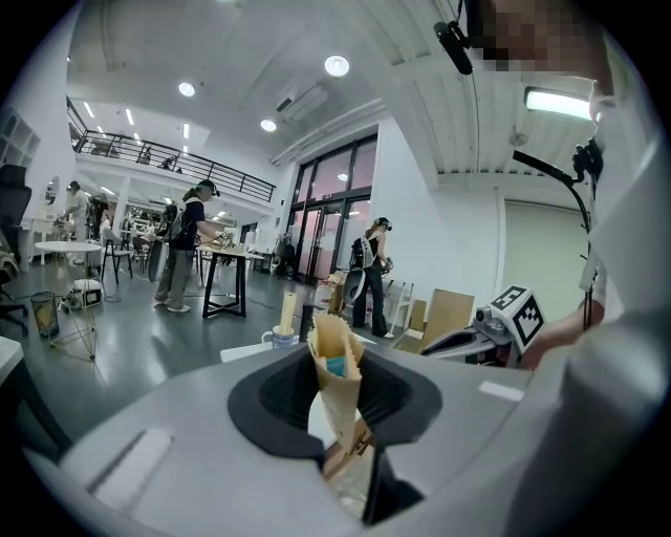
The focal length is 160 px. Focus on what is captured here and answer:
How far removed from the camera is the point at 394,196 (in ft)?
9.19

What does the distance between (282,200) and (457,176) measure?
17.930 feet

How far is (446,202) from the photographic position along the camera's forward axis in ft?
7.14

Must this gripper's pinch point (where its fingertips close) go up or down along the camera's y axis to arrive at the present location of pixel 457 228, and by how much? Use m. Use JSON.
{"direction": "up", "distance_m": 0.645}

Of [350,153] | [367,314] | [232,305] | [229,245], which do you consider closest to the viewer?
[229,245]

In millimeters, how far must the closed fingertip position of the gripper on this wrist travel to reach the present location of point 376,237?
2018

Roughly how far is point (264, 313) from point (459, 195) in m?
3.47

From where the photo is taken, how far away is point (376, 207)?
3.04 m

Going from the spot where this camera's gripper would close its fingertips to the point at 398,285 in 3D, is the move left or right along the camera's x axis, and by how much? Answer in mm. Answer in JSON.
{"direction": "right", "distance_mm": 986}

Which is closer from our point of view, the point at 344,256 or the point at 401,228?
the point at 401,228

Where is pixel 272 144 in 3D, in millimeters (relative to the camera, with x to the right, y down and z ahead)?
(-2374, -4880, 5202)

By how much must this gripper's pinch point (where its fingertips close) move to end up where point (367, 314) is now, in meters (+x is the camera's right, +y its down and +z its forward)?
(0.550, 0.696, 2.255)

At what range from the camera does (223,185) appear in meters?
4.80

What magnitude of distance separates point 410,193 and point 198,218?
3.21 metres

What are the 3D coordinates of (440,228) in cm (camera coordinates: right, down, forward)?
(176.9, -61.3, 223.1)

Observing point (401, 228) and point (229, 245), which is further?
point (401, 228)

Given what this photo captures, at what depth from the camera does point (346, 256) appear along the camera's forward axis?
3.93 m

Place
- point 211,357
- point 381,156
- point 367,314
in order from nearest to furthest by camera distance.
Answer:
point 211,357 < point 367,314 < point 381,156

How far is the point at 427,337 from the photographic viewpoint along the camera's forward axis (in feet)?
7.07

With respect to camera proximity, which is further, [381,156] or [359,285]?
[381,156]

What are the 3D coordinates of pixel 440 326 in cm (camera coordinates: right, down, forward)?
(167.6, 93.4, 206.0)

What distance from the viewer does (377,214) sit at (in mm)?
3019

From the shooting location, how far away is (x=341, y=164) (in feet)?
14.31

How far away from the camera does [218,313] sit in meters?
1.60

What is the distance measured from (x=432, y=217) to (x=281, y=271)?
14.996 feet

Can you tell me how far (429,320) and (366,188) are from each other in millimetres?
3163

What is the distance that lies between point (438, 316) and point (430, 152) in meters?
2.35
